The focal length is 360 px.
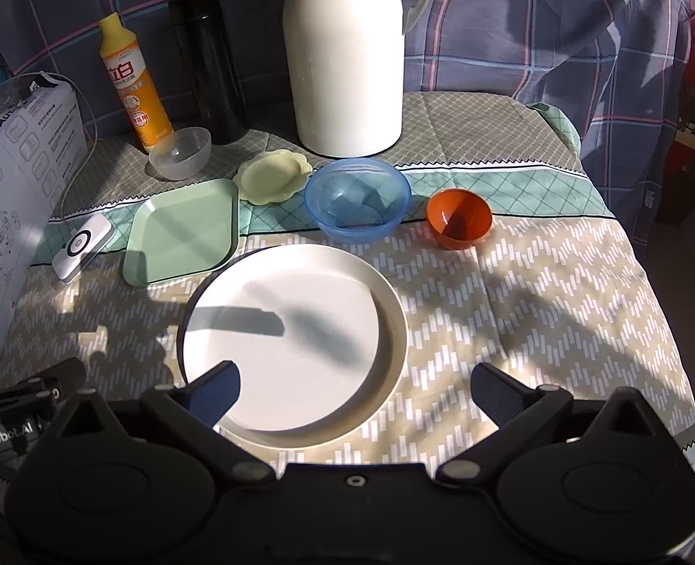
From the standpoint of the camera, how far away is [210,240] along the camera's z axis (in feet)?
1.23

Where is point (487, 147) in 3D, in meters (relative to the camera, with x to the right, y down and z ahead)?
(0.188, -0.183, 0.435)

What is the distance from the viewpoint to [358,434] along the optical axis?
258mm

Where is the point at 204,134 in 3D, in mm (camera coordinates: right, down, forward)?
(-199, -204, 439)

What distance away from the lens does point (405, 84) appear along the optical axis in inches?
20.77

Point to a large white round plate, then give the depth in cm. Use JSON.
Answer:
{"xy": [294, 348], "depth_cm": 30.2}

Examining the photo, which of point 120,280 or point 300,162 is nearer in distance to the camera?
point 120,280

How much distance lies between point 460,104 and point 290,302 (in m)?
0.42

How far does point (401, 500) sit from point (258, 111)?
584 millimetres

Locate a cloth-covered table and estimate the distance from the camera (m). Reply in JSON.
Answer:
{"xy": [557, 298], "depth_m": 0.310}

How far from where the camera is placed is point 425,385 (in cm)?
27.4

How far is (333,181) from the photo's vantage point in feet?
1.27

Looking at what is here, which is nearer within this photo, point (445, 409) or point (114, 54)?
point (445, 409)

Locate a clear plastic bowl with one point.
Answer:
(180, 153)

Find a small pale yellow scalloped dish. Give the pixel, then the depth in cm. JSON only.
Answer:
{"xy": [272, 175], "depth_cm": 42.7}

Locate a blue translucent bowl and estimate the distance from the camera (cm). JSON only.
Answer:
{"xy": [357, 199], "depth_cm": 39.7}

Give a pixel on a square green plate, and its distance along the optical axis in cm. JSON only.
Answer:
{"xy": [182, 230], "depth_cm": 38.7}

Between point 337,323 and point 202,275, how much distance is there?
15.3 cm

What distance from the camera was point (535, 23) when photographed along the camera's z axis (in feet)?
1.33

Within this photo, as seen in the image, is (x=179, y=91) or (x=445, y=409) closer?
(x=445, y=409)

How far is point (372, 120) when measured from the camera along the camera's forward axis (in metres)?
0.41

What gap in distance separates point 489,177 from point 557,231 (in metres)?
0.11

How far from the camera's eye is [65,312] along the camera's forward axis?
33.2 cm
